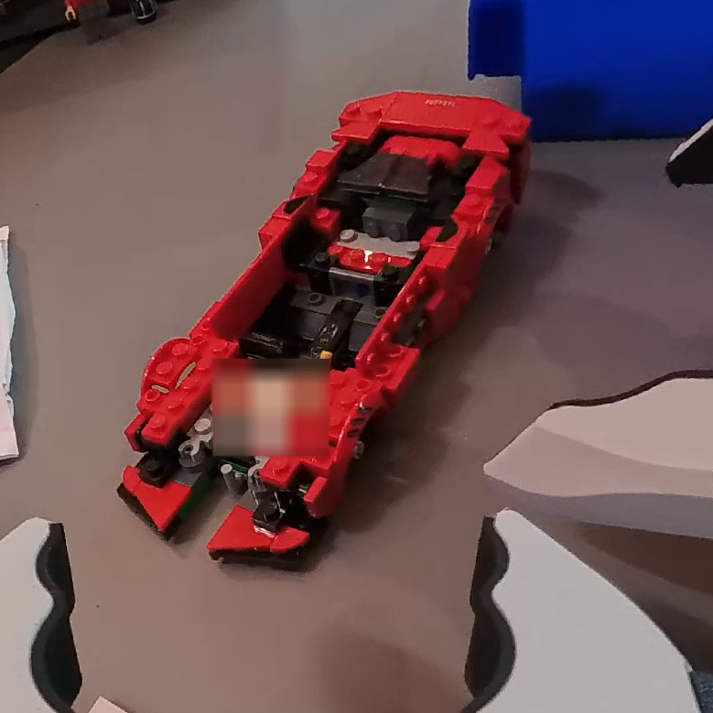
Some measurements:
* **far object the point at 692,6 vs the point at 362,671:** point at 692,6
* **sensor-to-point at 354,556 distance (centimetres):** 19.1
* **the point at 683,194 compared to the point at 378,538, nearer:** point at 378,538
